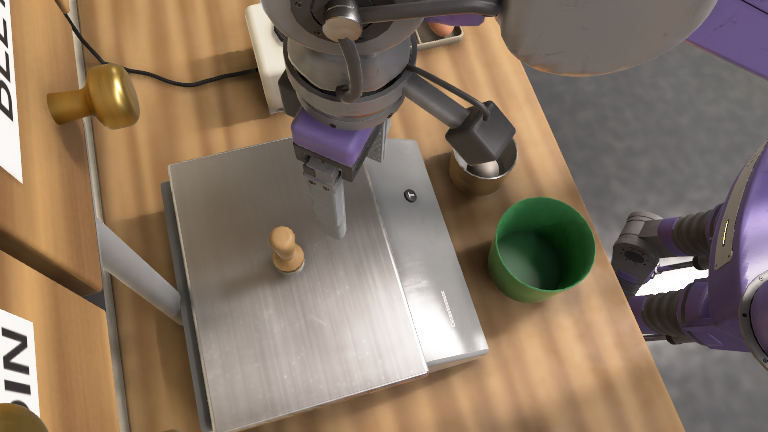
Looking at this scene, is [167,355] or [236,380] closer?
[236,380]

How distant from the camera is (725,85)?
78.07 inches

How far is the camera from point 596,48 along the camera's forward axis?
24.3 cm

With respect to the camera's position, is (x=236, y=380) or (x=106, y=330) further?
(x=236, y=380)

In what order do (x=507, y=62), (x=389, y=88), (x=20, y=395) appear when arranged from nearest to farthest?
(x=20, y=395)
(x=389, y=88)
(x=507, y=62)

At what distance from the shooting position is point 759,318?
762 mm

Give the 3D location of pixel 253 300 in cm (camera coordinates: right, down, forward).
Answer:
(-14.3, 9.2, 65.4)

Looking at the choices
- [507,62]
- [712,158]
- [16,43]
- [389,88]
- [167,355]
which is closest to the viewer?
[16,43]

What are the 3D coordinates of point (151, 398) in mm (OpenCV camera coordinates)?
(-277, 217, 711)

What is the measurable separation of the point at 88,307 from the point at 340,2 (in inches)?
5.48

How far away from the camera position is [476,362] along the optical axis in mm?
742

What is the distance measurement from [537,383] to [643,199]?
126.0cm

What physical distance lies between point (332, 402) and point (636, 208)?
1.452 meters

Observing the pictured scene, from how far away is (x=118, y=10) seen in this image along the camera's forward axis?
92.3 centimetres

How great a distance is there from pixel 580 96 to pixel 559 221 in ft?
4.320

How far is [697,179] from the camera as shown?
1846 millimetres

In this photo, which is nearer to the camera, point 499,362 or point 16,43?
point 16,43

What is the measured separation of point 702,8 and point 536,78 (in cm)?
182.3

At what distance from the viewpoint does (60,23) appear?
0.235 m

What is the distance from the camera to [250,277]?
66.3 centimetres

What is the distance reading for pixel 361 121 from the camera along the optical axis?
31.9cm

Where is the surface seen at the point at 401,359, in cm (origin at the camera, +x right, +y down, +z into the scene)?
(1.9, 15.3, 63.6)

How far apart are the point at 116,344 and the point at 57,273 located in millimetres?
614
